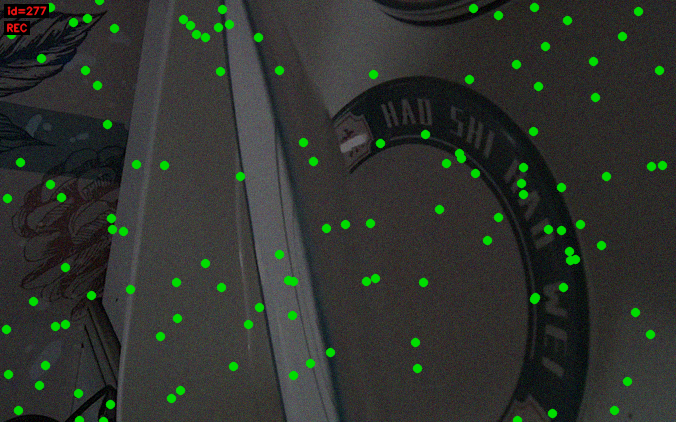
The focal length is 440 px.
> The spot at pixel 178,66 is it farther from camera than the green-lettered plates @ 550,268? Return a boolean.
true
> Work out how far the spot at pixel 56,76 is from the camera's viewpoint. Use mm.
656
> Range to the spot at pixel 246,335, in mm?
283
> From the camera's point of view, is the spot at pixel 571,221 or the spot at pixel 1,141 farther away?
spot at pixel 1,141
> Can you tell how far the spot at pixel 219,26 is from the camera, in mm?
241
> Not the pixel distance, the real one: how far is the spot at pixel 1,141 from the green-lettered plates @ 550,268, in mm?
729
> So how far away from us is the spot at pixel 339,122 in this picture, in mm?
223
